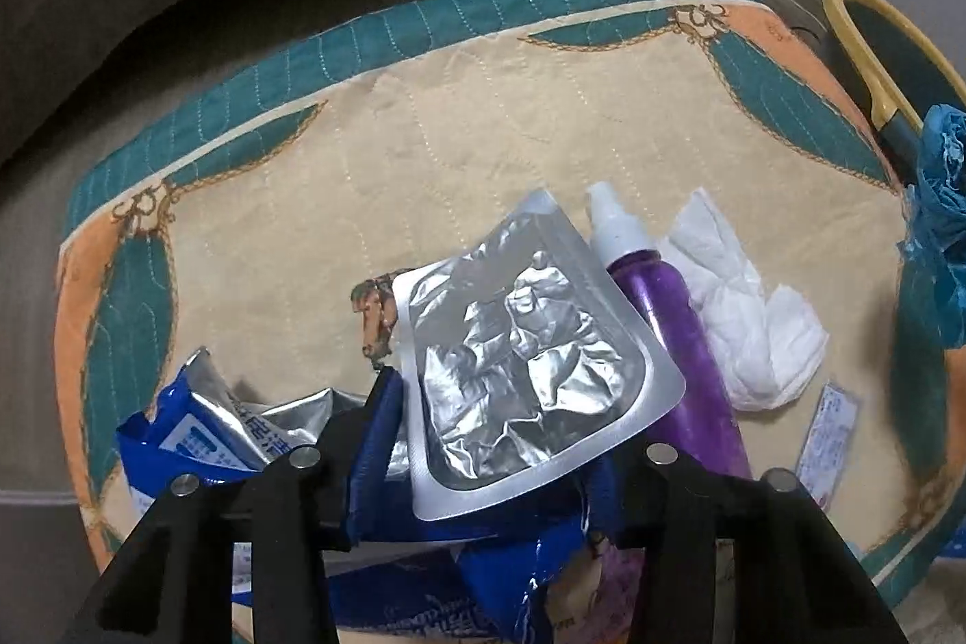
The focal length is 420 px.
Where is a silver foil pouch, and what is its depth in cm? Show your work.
Pixel: (530, 367)
Edges: (407, 422), (619, 291)
Apparent size = sqrt((619 - 407)^2 + (422 - 291)^2) = 249 px
Physical size ≈ 6.2 cm
Distance = focal length * physical size / apparent size = 420 * 6.2 / 249 = 10.5 cm
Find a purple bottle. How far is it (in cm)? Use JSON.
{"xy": [701, 425], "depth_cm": 10.3}
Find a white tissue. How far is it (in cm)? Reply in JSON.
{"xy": [765, 345], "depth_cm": 12.6}
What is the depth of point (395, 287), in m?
0.14
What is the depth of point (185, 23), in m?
0.60
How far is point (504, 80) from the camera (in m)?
0.18
